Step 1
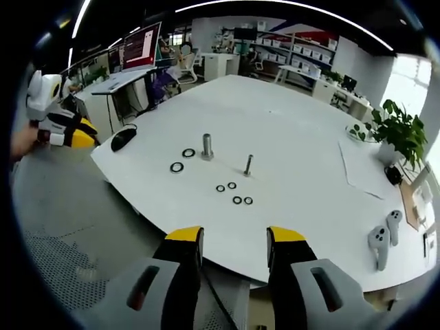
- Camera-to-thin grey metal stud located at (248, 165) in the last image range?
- The depth is 12.6 in.
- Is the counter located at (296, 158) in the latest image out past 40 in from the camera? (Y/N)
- N
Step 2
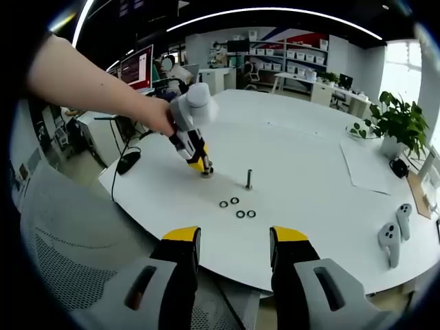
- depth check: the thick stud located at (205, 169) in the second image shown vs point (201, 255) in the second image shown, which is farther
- The thick stud located at (205, 169) in the second image shown sits farther back.
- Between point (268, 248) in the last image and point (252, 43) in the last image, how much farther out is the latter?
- That's about 150.0 in.
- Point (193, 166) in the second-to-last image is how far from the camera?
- 13.9 in, roughly.
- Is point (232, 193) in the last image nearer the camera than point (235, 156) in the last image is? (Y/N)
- Y
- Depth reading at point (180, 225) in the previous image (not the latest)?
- It's about 9.8 in away.
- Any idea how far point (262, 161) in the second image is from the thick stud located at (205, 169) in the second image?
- 6.6 in
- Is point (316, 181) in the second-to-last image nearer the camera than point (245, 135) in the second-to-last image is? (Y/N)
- Y
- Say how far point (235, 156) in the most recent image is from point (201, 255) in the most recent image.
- Approximately 11.6 in.
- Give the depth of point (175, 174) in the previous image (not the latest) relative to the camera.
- Point (175, 174) in the previous image (not the latest) sits about 13.1 in away.
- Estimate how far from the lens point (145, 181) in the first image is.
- Estimated at 12.2 in.
